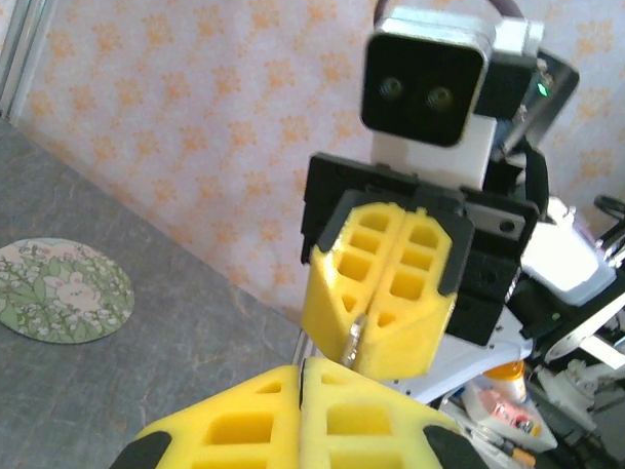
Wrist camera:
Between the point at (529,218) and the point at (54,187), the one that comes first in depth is the point at (529,218).
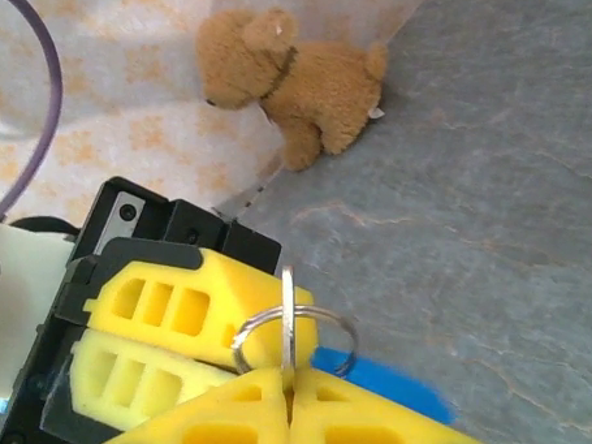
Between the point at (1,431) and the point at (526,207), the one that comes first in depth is the point at (1,431).
